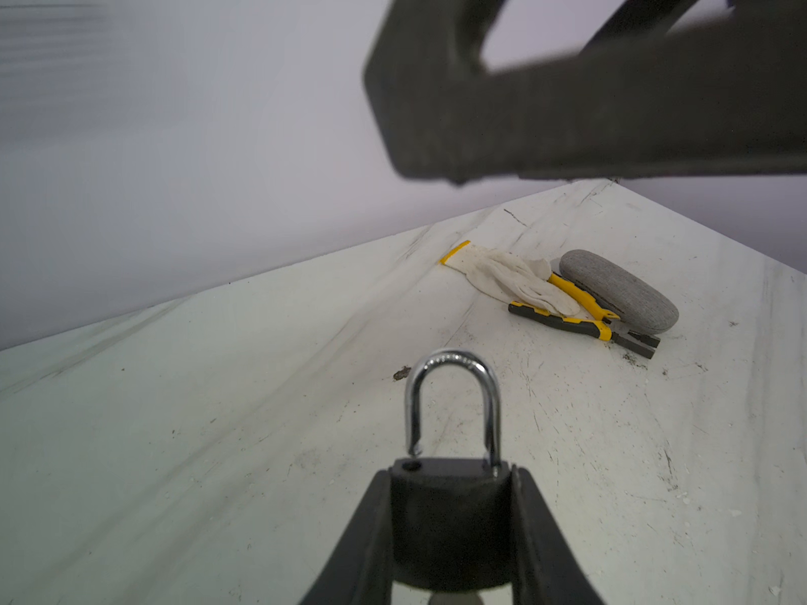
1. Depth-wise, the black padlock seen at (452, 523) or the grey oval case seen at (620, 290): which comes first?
The black padlock is nearer.
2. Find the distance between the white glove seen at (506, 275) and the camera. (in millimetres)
Its depth is about 477 millimetres.
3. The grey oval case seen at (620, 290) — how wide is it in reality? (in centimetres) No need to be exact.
Best guess: 5 centimetres.
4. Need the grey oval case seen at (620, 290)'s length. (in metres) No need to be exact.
That's around 0.16 metres.
